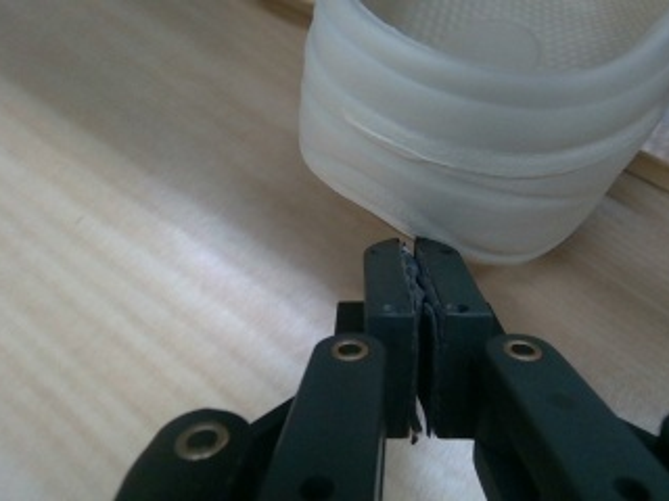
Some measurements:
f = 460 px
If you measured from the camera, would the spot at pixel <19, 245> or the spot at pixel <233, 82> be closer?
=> the spot at pixel <19, 245>
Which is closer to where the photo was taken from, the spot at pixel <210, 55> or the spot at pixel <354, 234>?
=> the spot at pixel <354, 234>
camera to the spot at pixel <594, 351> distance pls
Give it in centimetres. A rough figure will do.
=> 12 cm
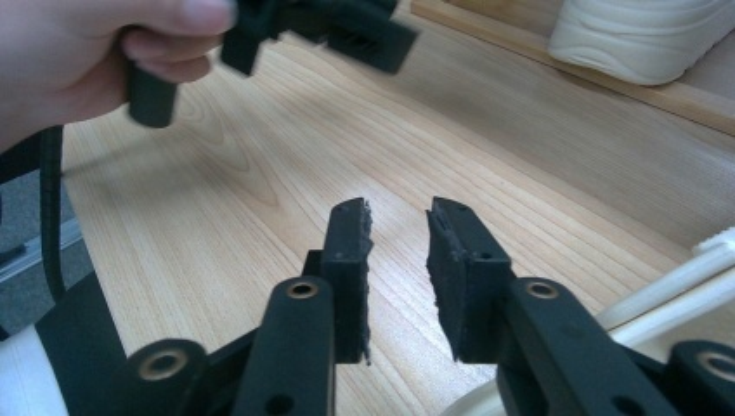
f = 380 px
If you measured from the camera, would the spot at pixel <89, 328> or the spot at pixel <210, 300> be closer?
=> the spot at pixel <210, 300>
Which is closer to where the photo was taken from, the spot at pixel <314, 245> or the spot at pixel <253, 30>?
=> the spot at pixel <253, 30>
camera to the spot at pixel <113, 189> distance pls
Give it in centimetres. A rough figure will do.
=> 25 cm
